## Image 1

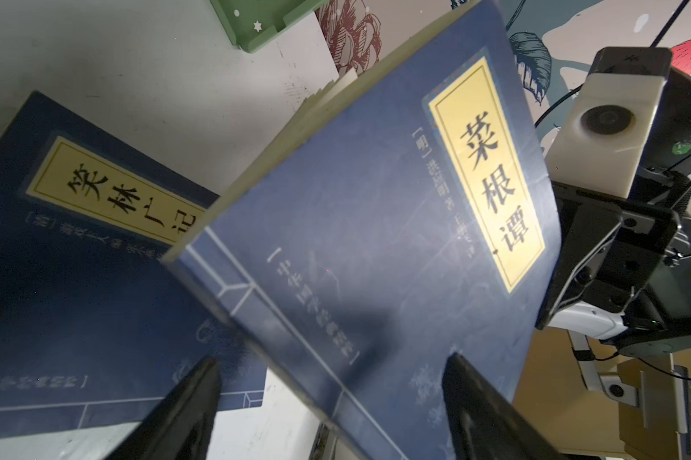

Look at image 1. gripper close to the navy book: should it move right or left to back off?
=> right
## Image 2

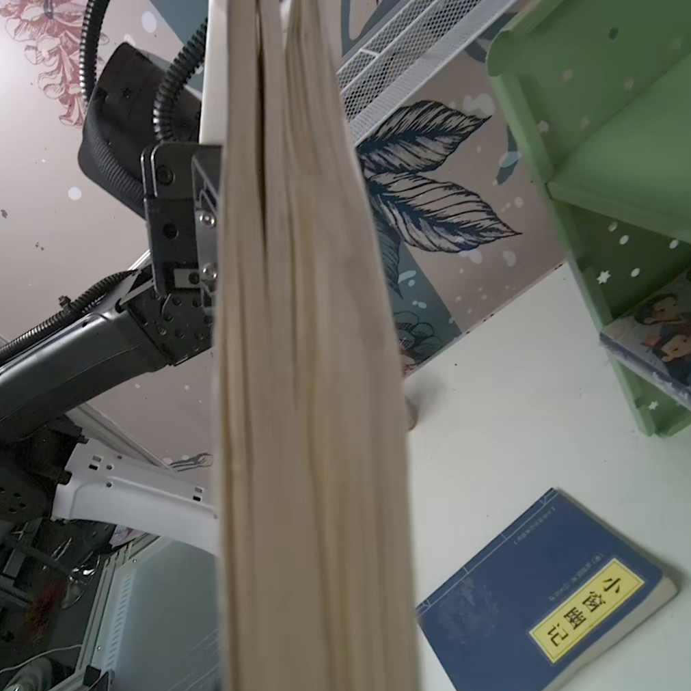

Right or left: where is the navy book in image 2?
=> right
